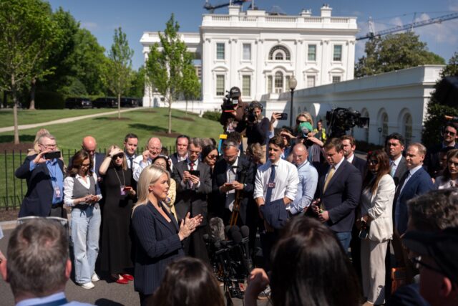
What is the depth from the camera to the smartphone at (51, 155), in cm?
450.0
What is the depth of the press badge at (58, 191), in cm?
483.6
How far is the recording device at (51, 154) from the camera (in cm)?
450.0
